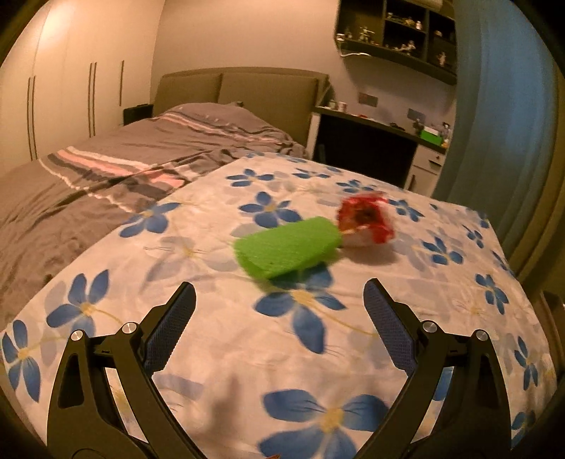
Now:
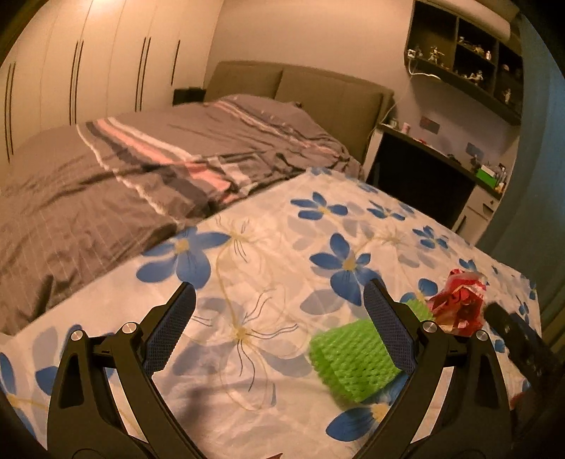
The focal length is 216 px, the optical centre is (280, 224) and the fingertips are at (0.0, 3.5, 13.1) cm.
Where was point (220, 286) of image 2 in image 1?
[175, 230]
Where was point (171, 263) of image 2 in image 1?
[142, 224]
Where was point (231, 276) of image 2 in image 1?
[182, 223]
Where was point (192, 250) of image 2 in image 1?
[155, 215]
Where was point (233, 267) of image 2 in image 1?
[183, 218]
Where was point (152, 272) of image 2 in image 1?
[129, 231]
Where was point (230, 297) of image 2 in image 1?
[182, 234]
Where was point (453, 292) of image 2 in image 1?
[348, 203]
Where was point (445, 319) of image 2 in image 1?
[346, 226]
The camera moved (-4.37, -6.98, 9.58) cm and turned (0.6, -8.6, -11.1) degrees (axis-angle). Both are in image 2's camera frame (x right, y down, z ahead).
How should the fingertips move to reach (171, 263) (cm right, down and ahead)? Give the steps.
In image 1: (142, 224)
Lens distortion: too large to triangulate
Depth by eye ≈ 19.1 cm
Right of the camera ≈ -10.7 cm
Down from the camera ≈ 3.8 cm
Offset = (right, down, depth) - fingertips = (-10.7, 3.8, 19.1) - (0.0, 3.5, 13.1) = (-10.7, 0.3, 6.0) cm
Would the fingertips close on that exact spot? no
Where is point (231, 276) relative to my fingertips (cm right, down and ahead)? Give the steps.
In image 1: (182, 223)
Lens distortion: small
Without the rotation = (182, 223) rotated by (-0.6, 8.6, 11.1) degrees = (220, 210)
Shift in y = 210 - 276 = -66 px
Pixels from centre = 210 - 224 = -14 px
Depth = (focal length * move down - pixels from centre * move ahead) / shift = (216 * (-6.98) - (-14) * 9.58) / (-66) = (-1507.68 - (-134.12)) / (-66) = -1373.56 / (-66) = 20.8 cm
Right of the camera ≈ -4.9 cm
Down from the camera ≈ 5.2 cm
Offset = (right, down, depth) - fingertips = (-4.9, 5.2, 20.8) - (0.0, 3.5, 13.1) = (-4.9, 1.7, 7.7) cm
Would the fingertips close on that exact spot? no
